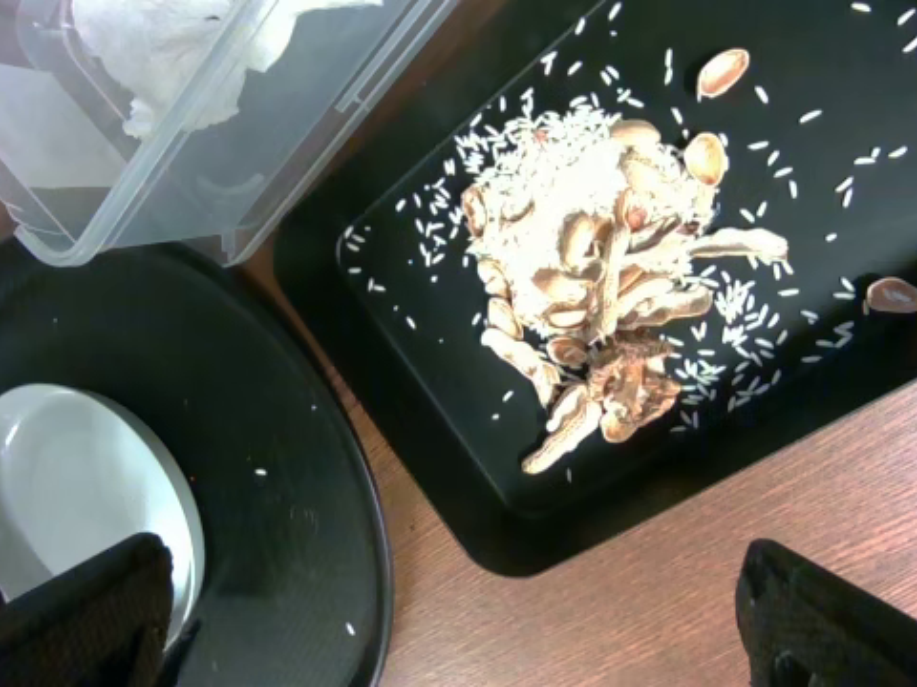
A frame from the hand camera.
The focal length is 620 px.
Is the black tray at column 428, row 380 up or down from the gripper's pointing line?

down

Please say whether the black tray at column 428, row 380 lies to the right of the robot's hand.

Nope.

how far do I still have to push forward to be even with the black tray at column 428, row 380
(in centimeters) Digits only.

19.4

